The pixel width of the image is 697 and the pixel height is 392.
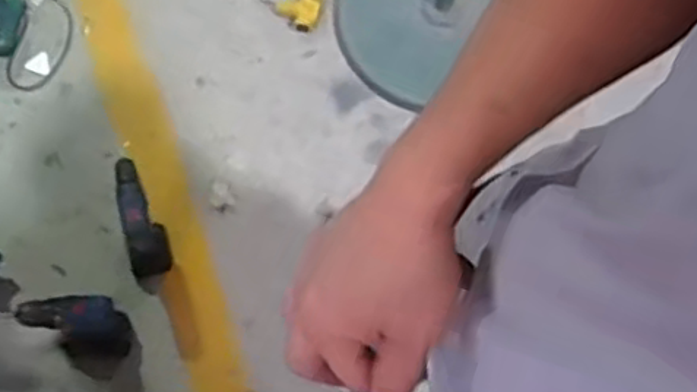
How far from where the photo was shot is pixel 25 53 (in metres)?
1.70

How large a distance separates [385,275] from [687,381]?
16.6 cm

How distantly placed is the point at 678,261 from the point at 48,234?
1412 mm

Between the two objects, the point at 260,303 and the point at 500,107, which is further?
the point at 260,303

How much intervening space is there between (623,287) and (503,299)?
0.360 feet

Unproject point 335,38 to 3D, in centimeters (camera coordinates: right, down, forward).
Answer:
(-2.7, -31.5, 174.4)

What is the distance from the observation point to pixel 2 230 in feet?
5.03

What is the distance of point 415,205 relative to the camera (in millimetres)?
437

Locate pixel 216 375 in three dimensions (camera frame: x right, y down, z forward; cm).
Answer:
(-23.5, 32.0, 150.7)

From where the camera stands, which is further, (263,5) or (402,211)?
(263,5)

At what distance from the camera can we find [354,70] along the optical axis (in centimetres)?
173.4

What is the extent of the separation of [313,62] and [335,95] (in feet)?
0.28

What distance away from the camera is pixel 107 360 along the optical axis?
150.6cm

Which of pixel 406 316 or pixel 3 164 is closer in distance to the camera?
pixel 406 316

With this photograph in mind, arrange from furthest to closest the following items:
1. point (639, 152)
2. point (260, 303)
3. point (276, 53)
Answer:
point (276, 53), point (260, 303), point (639, 152)

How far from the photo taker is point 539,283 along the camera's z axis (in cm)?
41.5

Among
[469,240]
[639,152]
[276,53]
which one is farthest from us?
[276,53]

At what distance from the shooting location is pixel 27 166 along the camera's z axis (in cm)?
159.4

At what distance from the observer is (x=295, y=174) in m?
1.66

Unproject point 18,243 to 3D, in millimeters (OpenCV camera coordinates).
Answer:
(-604, 86, 1533)

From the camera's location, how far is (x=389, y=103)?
67.53 inches

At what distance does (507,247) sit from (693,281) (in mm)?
157

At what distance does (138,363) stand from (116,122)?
1.612 feet
